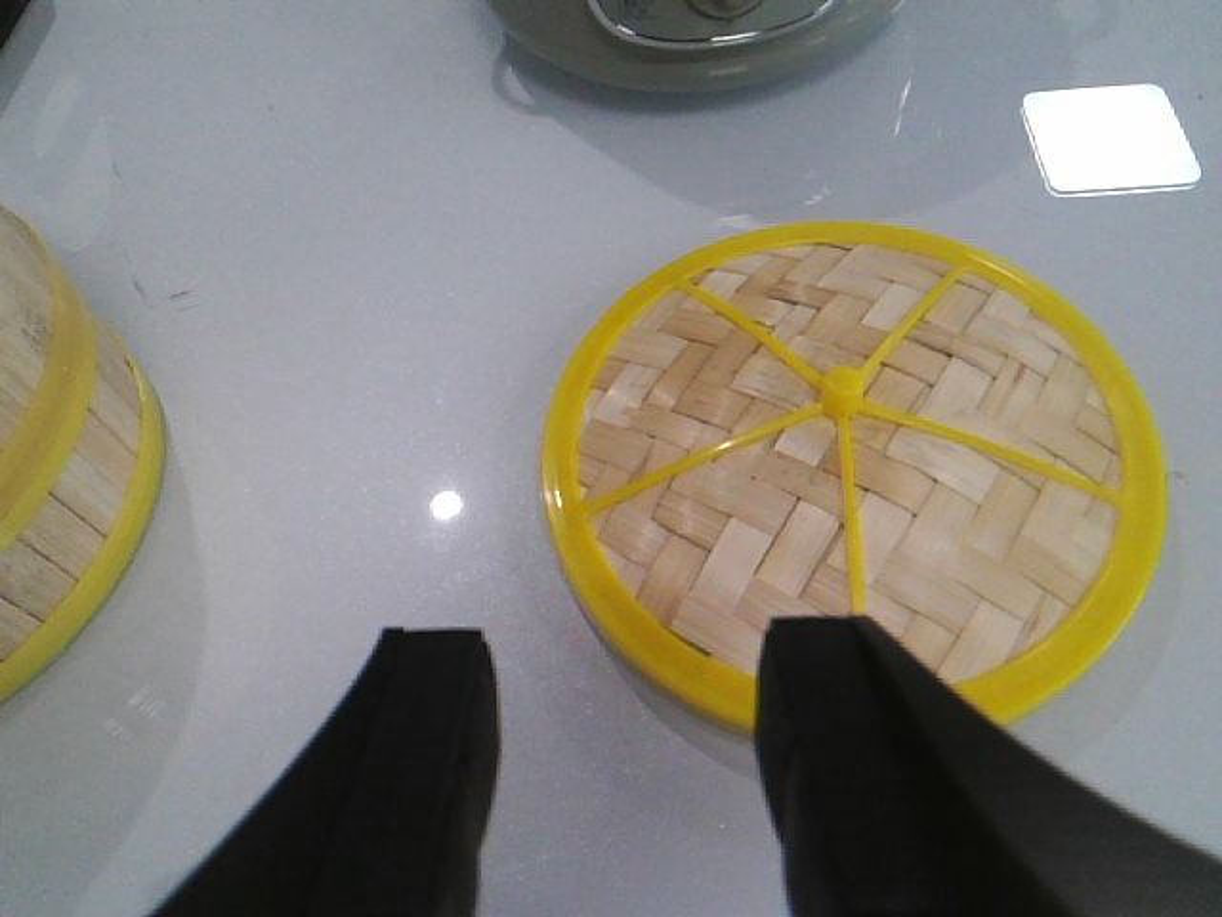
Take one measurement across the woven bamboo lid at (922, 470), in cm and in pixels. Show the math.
Real span ≈ 21.6 cm
Opposite edges: (544, 482), (1161, 464)
Apparent span = √((1161 − 544)² + (482 − 464)²) = 617 px
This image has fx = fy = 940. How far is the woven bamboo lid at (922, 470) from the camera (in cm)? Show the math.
Distance = focal length × real span / apparent span = 940 × 21.6 / 617 = 32.9 cm
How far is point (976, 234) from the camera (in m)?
0.421
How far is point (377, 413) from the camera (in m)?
0.398
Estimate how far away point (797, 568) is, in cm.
30.4
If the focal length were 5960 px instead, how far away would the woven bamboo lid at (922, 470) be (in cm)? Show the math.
Distance = focal length × real span / apparent span = 5960 × 21.6 / 617 = 208.6 cm
